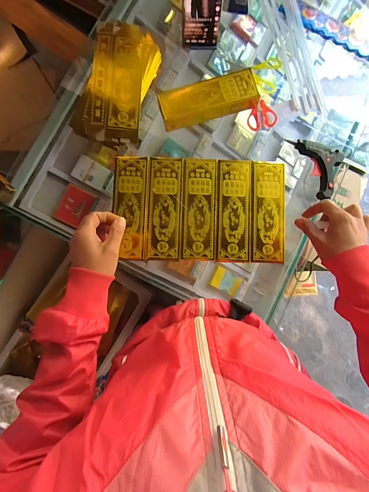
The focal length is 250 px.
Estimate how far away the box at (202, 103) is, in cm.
52.2
